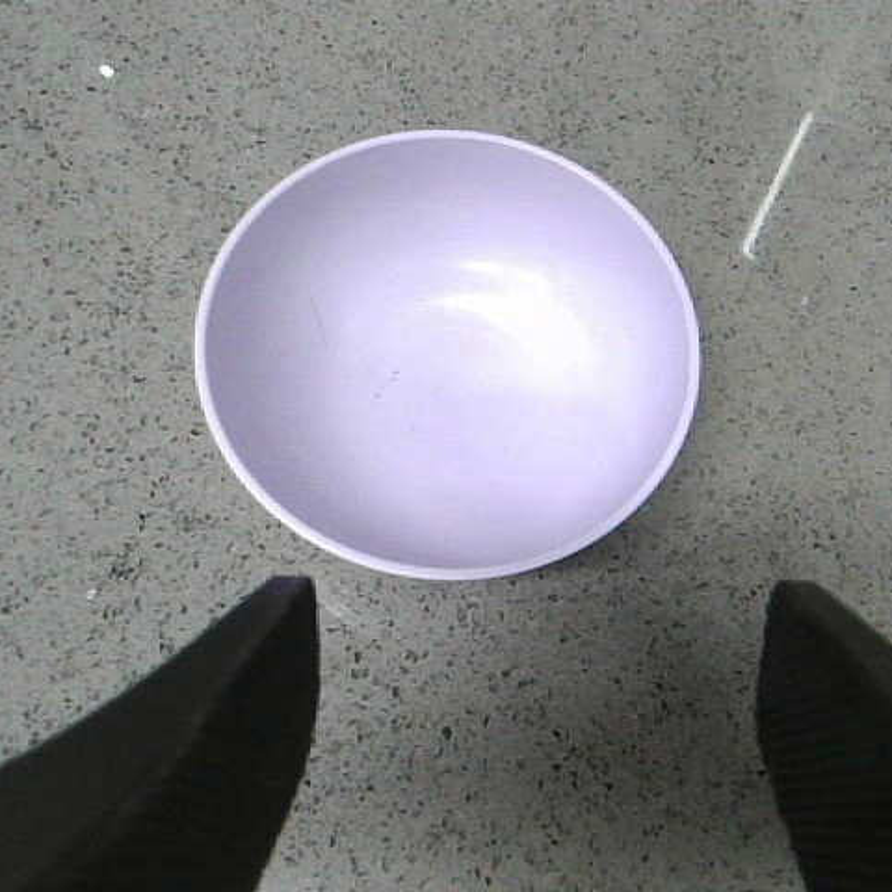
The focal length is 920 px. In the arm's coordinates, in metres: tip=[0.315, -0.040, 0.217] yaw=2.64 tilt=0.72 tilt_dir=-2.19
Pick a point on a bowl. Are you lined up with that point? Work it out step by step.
Bowl: pixel (446, 326)
Going straight down, the gripper lands at: (477, 704)
Gap right in the image ~ -0.016 m
Gap up in the image ~ 0.116 m
Image right, in the arm's axes = (cos(yaw), sin(yaw)) = (cos(2.64), sin(2.64)) = (-0.877, 0.481)
Image up, in the arm's axes = (-sin(yaw), cos(yaw)) = (-0.481, -0.877)
Move = gap right * image right + gap up * image up = -0.016 * (-0.877, 0.481) + 0.116 * (-0.481, -0.877) = (-0.042, -0.109) m
Goal = tip + move = (0.315, -0.040) + (-0.042, -0.109) = (0.273, -0.149) m
Distance to move = sqrt((-0.042)**2 + (-0.109)**2) = 0.117 m
Lined up (within 0.02 m)? 0.117 >= 0.02, so no
